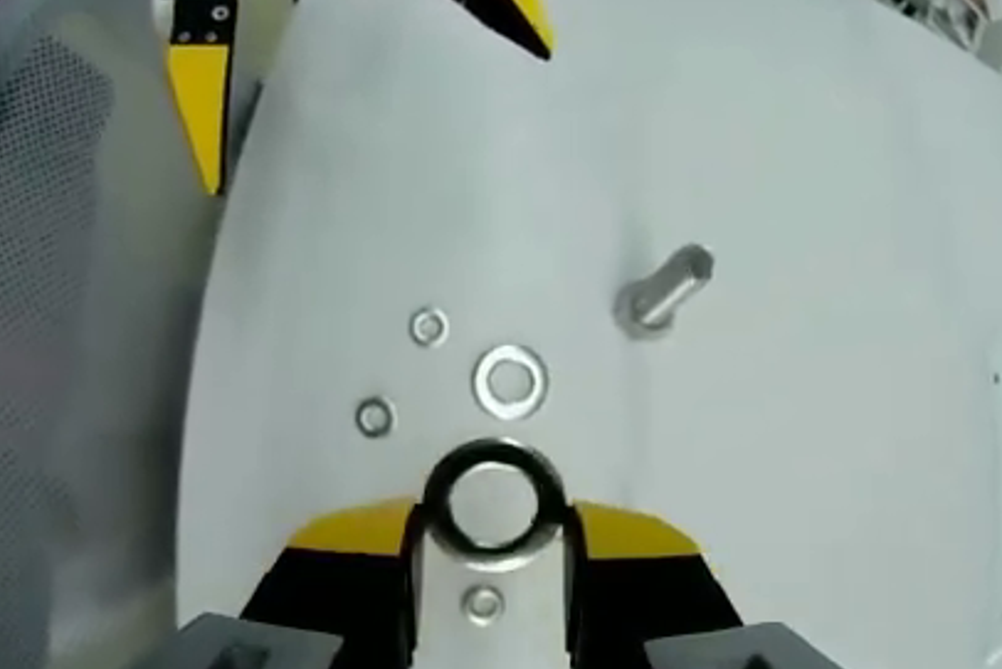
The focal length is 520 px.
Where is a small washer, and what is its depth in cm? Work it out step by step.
Pixel: (512, 354)
Endpoints: (472, 383), (546, 383)
Size in pixels = 546 − 472 = 74 px
Physical size ≈ 3.6 cm
Distance = focal length × physical size / size in pixels = 520 × 3.6 / 74 = 25.3 cm
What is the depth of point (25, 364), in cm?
16.5
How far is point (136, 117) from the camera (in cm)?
22.7
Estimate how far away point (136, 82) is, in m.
0.223
